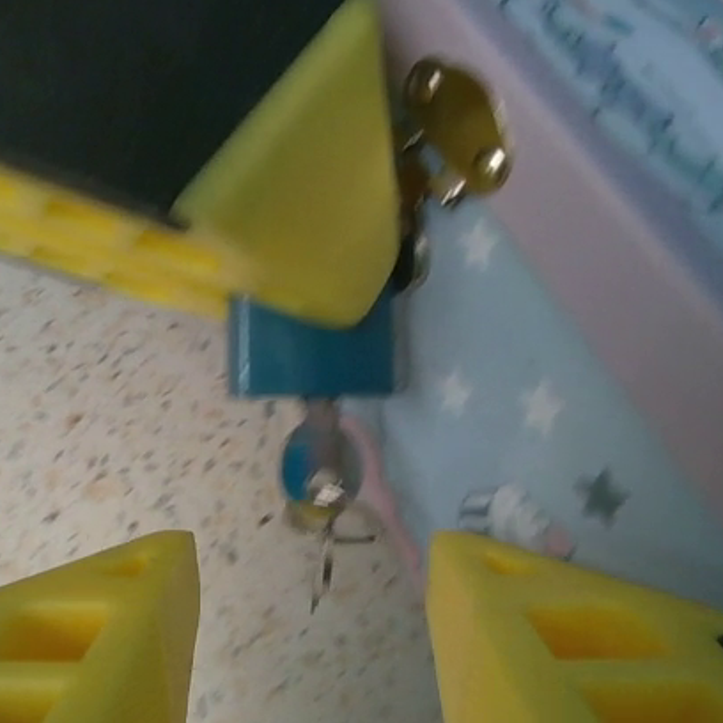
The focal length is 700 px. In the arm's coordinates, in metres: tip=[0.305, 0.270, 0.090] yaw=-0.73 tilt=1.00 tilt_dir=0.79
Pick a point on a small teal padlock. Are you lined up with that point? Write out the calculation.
Small teal padlock: at (314, 355)
Where the gripper would land if it went straight down: (286, 633)
Offset right in the image ≈ -0.001 m
Offset up in the image ≈ 0.025 m
Image right, in the arm's axes = (cos(yaw), sin(yaw)) = (cos(-0.73), sin(-0.73)) = (0.745, -0.667)
Image up, in the arm's axes = (-sin(yaw), cos(yaw)) = (0.667, 0.745)
Move = offset right · image right + offset up · image up = -0.001 · (0.745, -0.667) + 0.025 · (0.667, 0.745) = (0.016, 0.019) m
Target = tip + move = (0.305, 0.270) + (0.016, 0.019) = (0.321, 0.289) m
Length of the move = √(0.016² + 0.019²) = 0.025 m
Lined up (within 0.02 m)? 0.025 ≥ 0.02, so no
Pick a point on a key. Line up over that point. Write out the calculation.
Key: at (318, 470)
Where the gripper would land if it went straight down: (286, 633)
Offset right in the image ≈ 0.001 m
Offset up in the image ≈ 0.013 m
Image right, in the arm's axes = (cos(yaw), sin(yaw)) = (cos(-0.73), sin(-0.73)) = (0.745, -0.667)
Image up, in the arm's axes = (-sin(yaw), cos(yaw)) = (0.667, 0.745)
Move = offset right · image right + offset up · image up = 0.001 · (0.745, -0.667) + 0.013 · (0.667, 0.745) = (0.009, 0.009) m
Target = tip + move = (0.305, 0.270) + (0.009, 0.009) = (0.314, 0.279) m
Length of the move = √(0.009² + 0.009²) = 0.013 m
Lined up to begin with (within 0.02 m)? 0.013 < 0.02, so yes
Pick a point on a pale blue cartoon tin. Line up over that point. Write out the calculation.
Pale blue cartoon tin: at (619, 319)
Where the gripper would land if it went straight down: (286, 633)
Offset right in the image ≈ 0.034 m
Offset up in the image ≈ 0.022 m
Image right, in the arm's axes = (cos(yaw), sin(yaw)) = (cos(-0.73), sin(-0.73)) = (0.745, -0.667)
Image up, in the arm's axes = (-sin(yaw), cos(yaw)) = (0.667, 0.745)
Move = offset right · image right + offset up · image up = 0.034 · (0.745, -0.667) + 0.022 · (0.667, 0.745) = (0.040, -0.006) m
Target = tip + move = (0.305, 0.270) + (0.040, -0.006) = (0.345, 0.264) m
Length of the move = √(0.040² + (-0.006)²) = 0.040 m
Lined up to begin with (within 0.02 m)? 0.040 ≥ 0.02, so no
